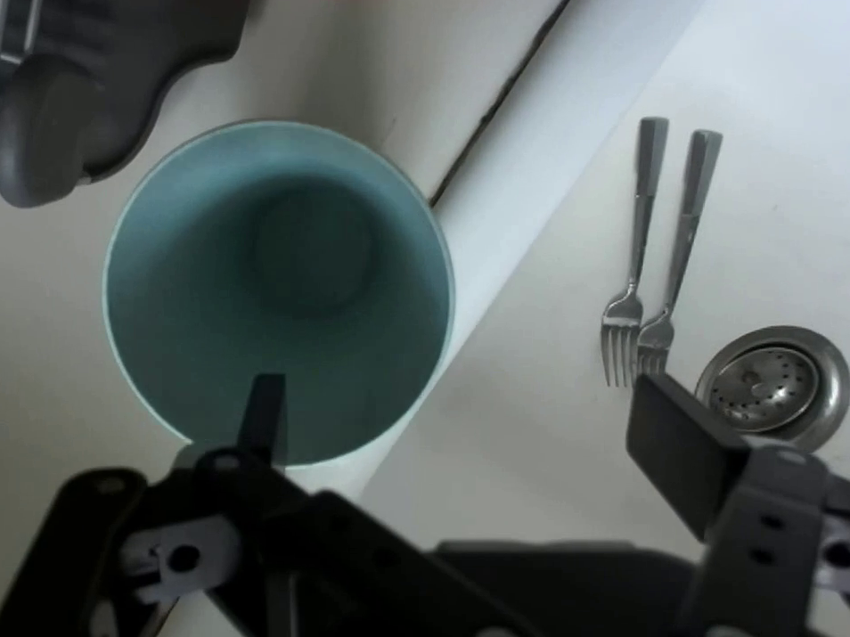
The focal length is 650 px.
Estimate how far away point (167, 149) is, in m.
0.278
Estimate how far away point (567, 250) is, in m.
0.466
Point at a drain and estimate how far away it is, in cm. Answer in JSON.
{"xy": [766, 386], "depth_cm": 50.1}
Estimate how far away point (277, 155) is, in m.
0.191
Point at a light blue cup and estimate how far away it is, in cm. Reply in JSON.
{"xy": [298, 291], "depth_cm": 28.9}
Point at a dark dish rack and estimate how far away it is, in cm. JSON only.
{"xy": [47, 132], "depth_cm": 16.2}
